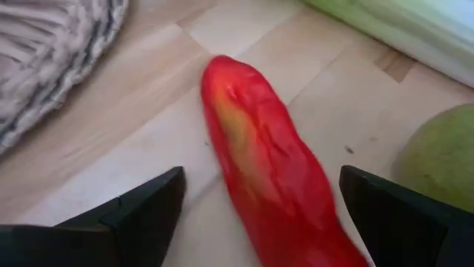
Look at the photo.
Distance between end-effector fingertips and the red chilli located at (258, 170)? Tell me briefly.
The red chilli located at (258, 170) lies roughly 2.3 cm from the fingertips.

